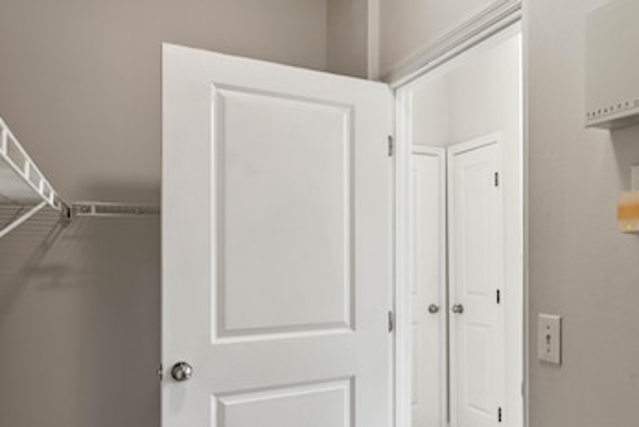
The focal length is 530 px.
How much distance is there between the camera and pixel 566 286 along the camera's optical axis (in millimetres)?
1164

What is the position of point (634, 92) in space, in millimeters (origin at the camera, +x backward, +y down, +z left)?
(-935, -231, -597)

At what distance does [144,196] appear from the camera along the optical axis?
241cm

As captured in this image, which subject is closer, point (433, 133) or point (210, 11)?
point (210, 11)

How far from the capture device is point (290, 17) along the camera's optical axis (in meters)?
2.68

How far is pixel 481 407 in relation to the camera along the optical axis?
130 inches

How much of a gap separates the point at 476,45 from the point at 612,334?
1.10 meters

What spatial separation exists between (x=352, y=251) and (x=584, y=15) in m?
1.20

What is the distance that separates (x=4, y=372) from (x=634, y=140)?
2.28 m

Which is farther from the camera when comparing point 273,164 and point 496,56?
point 496,56

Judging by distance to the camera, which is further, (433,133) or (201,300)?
(433,133)

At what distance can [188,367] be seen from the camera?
185 centimetres

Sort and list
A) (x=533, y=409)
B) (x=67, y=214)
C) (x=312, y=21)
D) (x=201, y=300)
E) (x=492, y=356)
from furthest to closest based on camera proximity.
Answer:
1. (x=492, y=356)
2. (x=312, y=21)
3. (x=67, y=214)
4. (x=201, y=300)
5. (x=533, y=409)

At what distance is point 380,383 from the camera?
6.85 ft

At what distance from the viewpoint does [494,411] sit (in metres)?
3.16

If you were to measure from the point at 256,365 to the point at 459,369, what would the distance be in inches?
81.4

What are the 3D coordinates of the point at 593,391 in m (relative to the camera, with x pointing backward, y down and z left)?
(-1.07, 0.40, -0.61)

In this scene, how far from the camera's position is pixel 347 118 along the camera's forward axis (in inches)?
83.4

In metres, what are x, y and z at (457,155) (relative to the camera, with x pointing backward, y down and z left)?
(-3.63, -0.40, -0.97)

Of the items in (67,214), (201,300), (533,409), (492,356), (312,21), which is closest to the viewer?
(533,409)

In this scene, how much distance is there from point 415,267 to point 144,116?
192 centimetres

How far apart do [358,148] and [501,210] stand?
148 cm

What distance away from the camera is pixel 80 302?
2.31 meters
